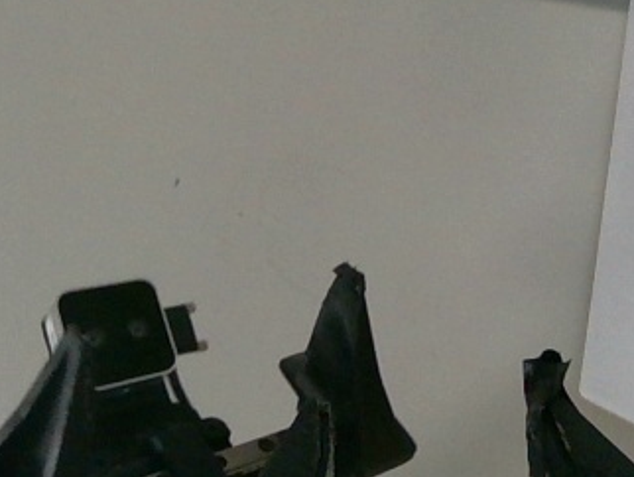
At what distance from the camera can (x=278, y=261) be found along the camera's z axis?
74.9cm

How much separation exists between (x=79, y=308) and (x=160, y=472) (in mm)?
60

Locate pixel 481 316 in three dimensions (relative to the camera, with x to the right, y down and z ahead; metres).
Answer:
(0.158, 0.074, 0.749)

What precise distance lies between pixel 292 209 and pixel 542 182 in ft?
0.793

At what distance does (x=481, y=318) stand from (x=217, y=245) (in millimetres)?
261

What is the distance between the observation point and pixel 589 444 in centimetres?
8.4

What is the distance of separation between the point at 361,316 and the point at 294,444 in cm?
14.7

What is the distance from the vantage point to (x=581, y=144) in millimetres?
749

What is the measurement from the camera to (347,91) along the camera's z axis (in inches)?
29.65

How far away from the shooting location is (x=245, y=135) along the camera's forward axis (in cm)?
75.2

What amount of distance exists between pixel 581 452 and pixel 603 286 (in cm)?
68.7

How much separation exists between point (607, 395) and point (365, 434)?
0.515 m

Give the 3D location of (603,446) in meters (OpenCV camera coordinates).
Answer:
(0.031, 0.022, 0.084)

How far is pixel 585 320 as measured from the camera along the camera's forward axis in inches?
29.37

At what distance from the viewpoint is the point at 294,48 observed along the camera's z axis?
75.4 centimetres

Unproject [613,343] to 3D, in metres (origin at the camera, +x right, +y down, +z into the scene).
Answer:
(0.261, 0.093, 0.683)

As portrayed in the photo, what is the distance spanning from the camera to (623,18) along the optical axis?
0.751m

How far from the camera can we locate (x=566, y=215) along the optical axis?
0.748 m
